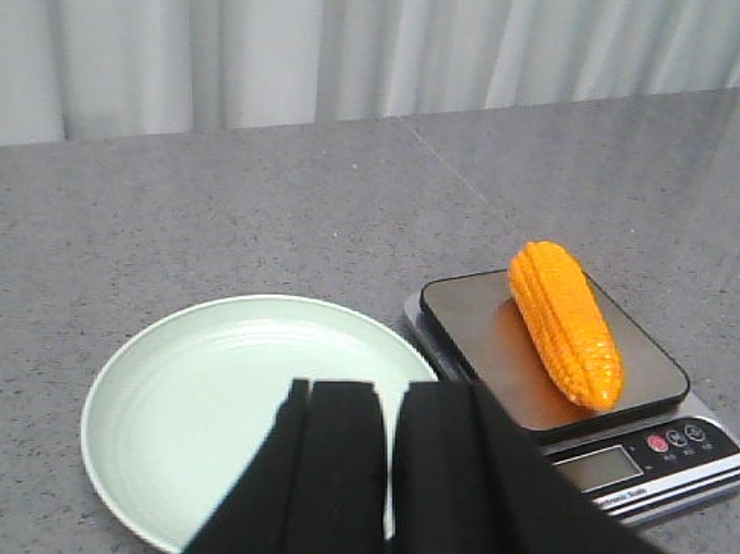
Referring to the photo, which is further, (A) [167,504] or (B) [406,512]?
(A) [167,504]

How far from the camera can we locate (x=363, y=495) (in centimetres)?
8.8

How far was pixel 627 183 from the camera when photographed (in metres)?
0.746

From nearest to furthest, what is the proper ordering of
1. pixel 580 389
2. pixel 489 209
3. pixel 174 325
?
pixel 580 389
pixel 174 325
pixel 489 209

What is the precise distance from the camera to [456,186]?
702 mm

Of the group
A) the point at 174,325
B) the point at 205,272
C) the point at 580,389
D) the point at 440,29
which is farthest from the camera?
the point at 440,29

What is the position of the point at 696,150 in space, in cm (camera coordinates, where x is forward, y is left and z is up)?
(83.1, -36.7, 14.2)

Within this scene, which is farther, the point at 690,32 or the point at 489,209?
the point at 690,32

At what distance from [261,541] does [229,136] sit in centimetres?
68.7

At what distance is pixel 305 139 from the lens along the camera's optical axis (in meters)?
0.749

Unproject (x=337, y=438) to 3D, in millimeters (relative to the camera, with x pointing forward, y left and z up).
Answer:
(99, 4, -21)

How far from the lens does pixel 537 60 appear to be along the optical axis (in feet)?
2.803

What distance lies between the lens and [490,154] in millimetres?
767

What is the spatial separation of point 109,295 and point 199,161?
206 millimetres

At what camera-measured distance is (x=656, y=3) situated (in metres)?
0.899

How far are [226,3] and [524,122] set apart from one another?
0.350m

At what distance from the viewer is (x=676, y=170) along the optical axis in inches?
30.89

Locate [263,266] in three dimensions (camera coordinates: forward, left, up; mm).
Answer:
(566, 80, 8)

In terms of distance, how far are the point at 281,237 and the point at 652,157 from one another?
438mm

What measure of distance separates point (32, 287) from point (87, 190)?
0.133 m

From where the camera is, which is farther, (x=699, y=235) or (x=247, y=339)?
(x=699, y=235)

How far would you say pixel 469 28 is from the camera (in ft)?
2.596

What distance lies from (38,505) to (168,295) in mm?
178
